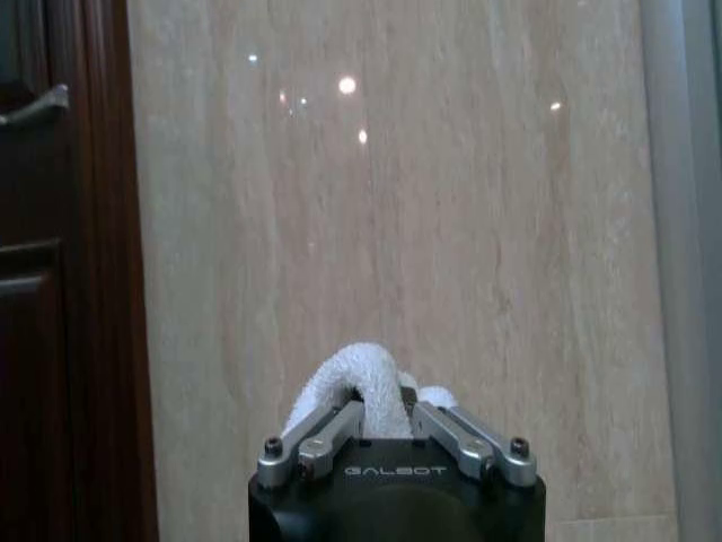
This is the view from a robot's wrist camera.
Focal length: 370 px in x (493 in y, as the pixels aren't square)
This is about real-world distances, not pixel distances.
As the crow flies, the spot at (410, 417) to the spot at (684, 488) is 12 in.
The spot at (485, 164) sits 14 in from the camera.
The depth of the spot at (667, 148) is 12 in.
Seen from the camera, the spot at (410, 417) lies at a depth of 7 in.
